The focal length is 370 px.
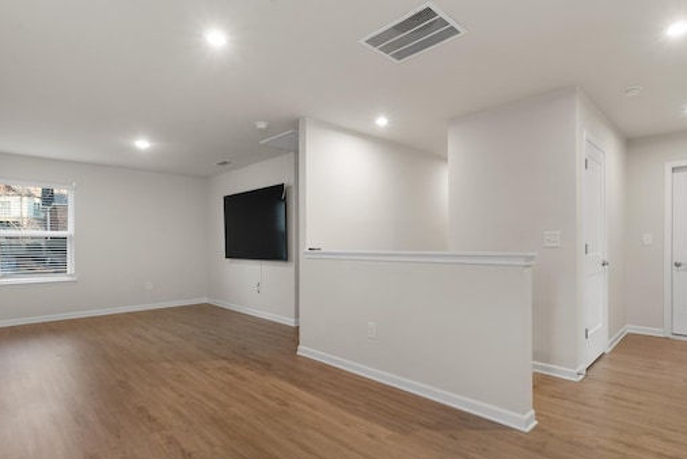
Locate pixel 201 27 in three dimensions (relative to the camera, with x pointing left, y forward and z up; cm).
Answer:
(86, 242, 123)

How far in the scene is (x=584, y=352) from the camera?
10.2ft

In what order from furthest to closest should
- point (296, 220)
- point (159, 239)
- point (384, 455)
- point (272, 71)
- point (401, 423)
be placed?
1. point (159, 239)
2. point (296, 220)
3. point (272, 71)
4. point (401, 423)
5. point (384, 455)

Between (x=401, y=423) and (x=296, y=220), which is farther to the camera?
(x=296, y=220)

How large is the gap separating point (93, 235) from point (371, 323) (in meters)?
5.43

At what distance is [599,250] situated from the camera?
11.7 feet

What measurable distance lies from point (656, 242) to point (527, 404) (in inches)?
138

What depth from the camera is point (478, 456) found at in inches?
77.1

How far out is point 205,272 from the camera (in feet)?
25.5

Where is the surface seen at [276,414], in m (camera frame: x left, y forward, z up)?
(0.46, 2.58, -1.29)

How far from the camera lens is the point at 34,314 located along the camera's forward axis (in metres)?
5.93

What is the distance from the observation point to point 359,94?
3422 millimetres

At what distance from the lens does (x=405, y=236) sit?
516cm

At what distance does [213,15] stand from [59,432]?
2.74m

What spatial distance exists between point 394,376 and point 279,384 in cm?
98

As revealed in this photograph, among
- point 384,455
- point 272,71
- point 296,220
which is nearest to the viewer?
point 384,455

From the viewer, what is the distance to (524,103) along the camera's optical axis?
338 centimetres

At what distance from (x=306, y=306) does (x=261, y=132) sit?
2189 mm

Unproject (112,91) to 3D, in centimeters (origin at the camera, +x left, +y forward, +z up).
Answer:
(201, 347, 119)

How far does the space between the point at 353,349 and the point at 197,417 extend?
140 cm

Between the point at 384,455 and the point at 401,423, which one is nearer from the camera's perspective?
the point at 384,455

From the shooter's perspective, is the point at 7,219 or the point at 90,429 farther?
the point at 7,219

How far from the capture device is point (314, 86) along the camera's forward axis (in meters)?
3.27
